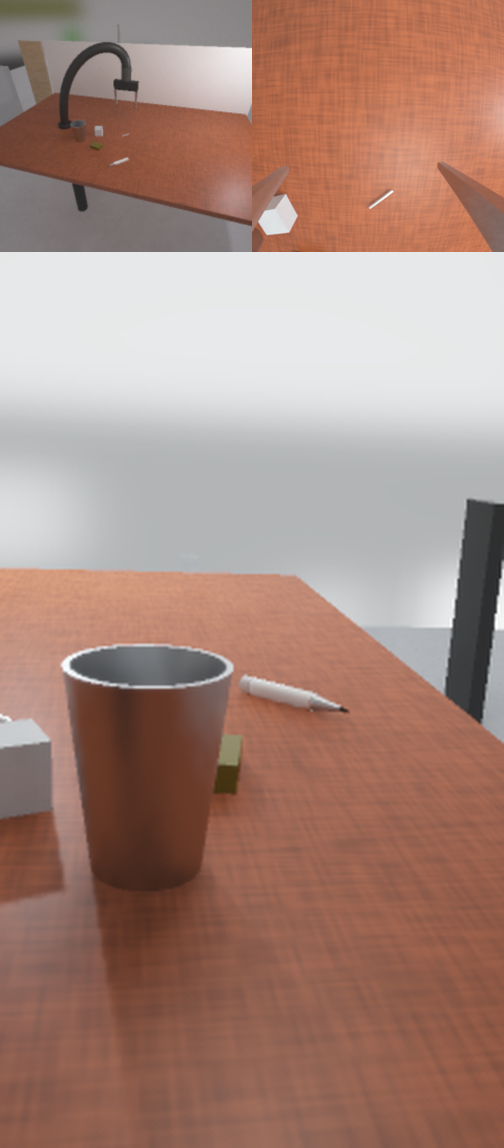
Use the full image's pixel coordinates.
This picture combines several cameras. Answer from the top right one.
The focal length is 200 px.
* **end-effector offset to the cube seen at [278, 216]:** Left: 0.115 meters, down: 0.113 meters, forward: 0.080 meters
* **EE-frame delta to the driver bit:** Right: 0.028 meters, down: 0.100 meters, forward: 0.115 meters
